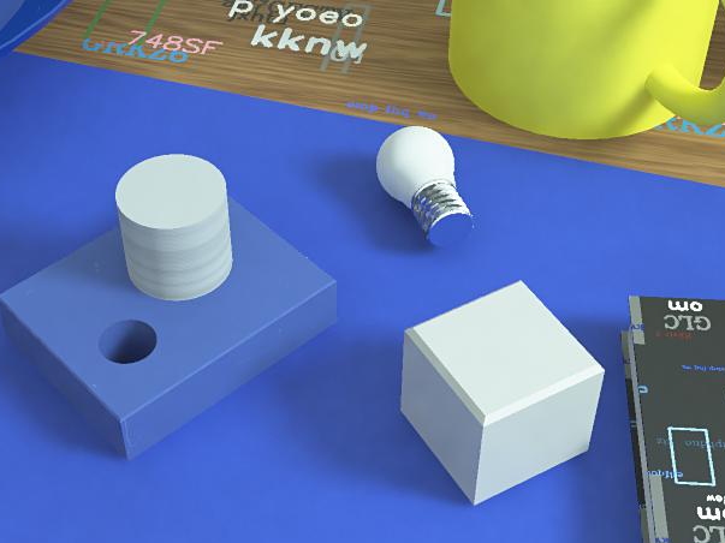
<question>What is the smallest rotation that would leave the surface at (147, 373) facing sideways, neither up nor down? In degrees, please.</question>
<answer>90°</answer>
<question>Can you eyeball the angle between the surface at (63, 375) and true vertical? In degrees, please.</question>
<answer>0°</answer>
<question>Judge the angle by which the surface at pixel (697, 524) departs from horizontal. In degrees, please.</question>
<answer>0°</answer>
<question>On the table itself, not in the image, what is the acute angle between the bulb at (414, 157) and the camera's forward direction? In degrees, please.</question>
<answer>19°</answer>
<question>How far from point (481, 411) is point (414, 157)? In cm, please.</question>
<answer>10.2 cm</answer>
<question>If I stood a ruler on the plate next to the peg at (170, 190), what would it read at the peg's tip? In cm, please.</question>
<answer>2.6 cm</answer>
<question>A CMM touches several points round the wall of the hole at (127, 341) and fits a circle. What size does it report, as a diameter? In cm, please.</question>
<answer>1.5 cm</answer>
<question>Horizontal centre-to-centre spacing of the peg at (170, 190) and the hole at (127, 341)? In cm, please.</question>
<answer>3.0 cm</answer>
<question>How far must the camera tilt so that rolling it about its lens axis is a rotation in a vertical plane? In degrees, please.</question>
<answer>46°</answer>
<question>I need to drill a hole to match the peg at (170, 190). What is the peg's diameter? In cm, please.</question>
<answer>2.8 cm</answer>
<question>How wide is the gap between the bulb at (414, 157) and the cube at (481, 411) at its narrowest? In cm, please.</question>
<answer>4.1 cm</answer>
